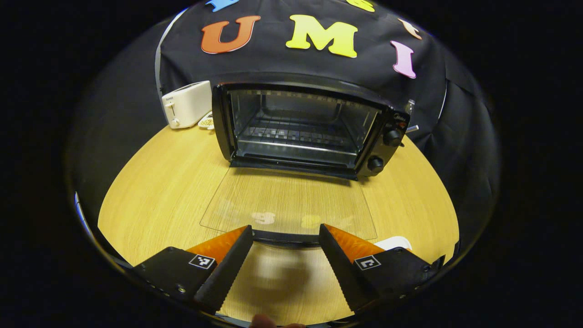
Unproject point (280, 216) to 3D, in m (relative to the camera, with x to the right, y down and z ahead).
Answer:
(-0.015, 0.087, 0.217)

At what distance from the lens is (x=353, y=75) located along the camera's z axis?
0.47m

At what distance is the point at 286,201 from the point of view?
0.784ft

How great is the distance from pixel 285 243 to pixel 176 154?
357 mm

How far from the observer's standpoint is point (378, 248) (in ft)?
0.28

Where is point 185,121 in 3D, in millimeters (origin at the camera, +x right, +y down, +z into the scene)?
(-335, -166, 355)

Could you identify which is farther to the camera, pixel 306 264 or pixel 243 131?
pixel 243 131

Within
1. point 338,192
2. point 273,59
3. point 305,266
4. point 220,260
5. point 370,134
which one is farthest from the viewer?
point 273,59

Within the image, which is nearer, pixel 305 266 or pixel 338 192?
pixel 305 266

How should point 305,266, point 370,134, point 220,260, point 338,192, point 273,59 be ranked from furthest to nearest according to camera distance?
point 273,59 → point 338,192 → point 370,134 → point 305,266 → point 220,260

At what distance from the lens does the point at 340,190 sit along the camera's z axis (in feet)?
0.86

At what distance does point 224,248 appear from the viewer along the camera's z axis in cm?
9.2

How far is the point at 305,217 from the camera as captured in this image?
0.22 meters

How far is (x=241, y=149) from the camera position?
0.885 ft

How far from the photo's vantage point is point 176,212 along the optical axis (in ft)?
0.62

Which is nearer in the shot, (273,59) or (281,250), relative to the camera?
(281,250)

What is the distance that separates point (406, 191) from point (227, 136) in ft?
1.33

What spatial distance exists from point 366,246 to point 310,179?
0.639 feet

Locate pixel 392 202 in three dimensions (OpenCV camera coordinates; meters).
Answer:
(0.211, 0.081, 0.240)

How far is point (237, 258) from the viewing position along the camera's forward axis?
0.09 meters

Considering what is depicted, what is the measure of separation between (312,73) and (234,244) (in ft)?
2.14

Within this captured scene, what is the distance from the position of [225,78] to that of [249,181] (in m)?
0.55

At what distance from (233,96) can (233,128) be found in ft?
0.21
